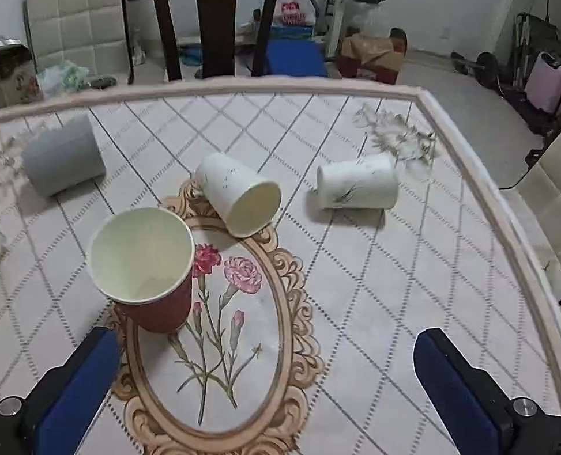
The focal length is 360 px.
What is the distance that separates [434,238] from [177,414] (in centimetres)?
36.5

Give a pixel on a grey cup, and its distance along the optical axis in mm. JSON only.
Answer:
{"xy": [64, 159], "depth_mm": 371}

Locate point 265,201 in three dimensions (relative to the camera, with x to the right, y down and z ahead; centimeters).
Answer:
(-1.6, -2.8, 38.5)

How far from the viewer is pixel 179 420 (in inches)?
10.88

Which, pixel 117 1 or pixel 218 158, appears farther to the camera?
pixel 117 1

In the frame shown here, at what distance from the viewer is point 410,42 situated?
2343 millimetres

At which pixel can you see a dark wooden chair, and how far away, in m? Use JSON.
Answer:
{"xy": [220, 5], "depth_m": 0.986}

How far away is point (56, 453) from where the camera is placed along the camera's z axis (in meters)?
0.06

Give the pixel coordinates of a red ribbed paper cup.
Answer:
[150,275]

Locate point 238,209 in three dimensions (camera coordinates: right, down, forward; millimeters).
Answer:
(-43, -18, 365)

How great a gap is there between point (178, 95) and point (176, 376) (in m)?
0.46

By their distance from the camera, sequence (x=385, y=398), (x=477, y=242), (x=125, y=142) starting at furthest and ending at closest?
(x=125, y=142) → (x=477, y=242) → (x=385, y=398)

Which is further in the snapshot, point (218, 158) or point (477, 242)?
point (477, 242)

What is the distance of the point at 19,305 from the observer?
0.31 meters

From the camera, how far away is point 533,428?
59mm

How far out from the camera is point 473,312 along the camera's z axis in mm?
373

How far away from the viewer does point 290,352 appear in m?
0.33

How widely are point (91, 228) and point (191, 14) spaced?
6.804ft

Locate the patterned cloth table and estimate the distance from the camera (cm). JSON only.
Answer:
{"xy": [384, 298], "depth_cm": 37.4}

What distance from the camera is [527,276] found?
1.354ft

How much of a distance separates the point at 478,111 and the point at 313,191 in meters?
2.26
